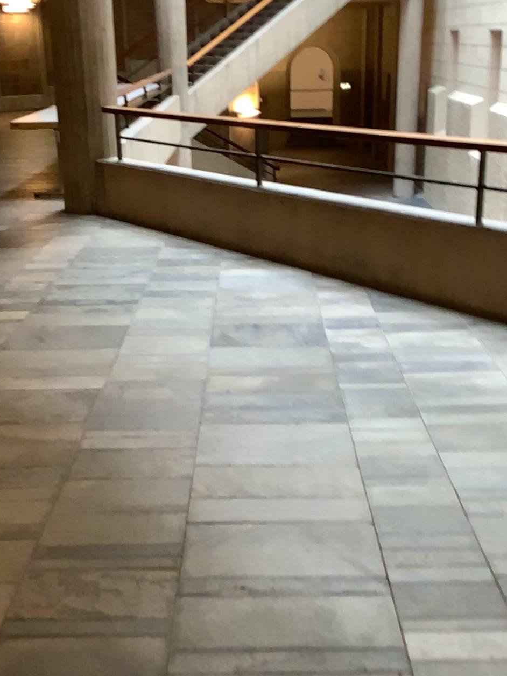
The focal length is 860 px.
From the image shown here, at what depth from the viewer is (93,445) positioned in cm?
331

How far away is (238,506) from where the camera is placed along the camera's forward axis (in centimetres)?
287

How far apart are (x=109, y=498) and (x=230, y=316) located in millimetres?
1969

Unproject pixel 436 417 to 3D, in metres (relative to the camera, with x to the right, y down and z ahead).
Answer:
(0.75, 0.32, 3.51)

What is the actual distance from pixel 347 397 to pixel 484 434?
2.03 feet

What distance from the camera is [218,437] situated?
11.0ft

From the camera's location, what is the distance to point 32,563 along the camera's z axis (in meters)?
2.57

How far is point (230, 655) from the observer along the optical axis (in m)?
2.20

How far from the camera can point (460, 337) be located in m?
4.40

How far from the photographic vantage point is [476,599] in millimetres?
2399

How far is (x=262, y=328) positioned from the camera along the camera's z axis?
4.56 meters

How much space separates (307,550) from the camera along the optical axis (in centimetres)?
263

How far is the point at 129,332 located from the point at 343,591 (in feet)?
7.81

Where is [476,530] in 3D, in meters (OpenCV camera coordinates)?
(0.70, 0.60, 2.72)

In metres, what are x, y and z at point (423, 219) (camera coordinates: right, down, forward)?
(0.97, -0.67, 4.84)
